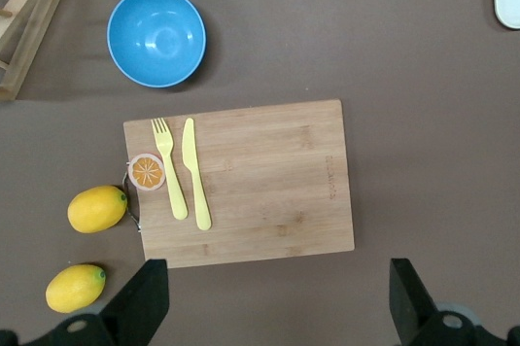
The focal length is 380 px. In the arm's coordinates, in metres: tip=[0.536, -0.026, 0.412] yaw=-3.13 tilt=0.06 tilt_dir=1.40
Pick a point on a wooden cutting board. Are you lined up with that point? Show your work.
Wooden cutting board: at (273, 163)
Spot straight below the gripper: (299, 127)
Error right in the image ≈ -0.041 m
Error up in the image ≈ -0.055 m
Image right, in the arm's axes = (cos(yaw), sin(yaw)) = (cos(-3.13), sin(-3.13)) = (-1.000, -0.012)
Image up, in the arm's axes = (-sin(yaw), cos(yaw)) = (0.012, -1.000)
Move = error right · image right + error up · image up = -0.041 · (-1.000, -0.012) + (-0.055) · (0.012, -1.000) = (0.040, 0.055) m
New position = tip + move = (0.536, -0.026) + (0.040, 0.055) = (0.576, 0.029) m
Distance to move = √(0.040² + 0.055²) = 0.068 m
Lined up (within 0.02 m)? 0.068 ≥ 0.02, so no
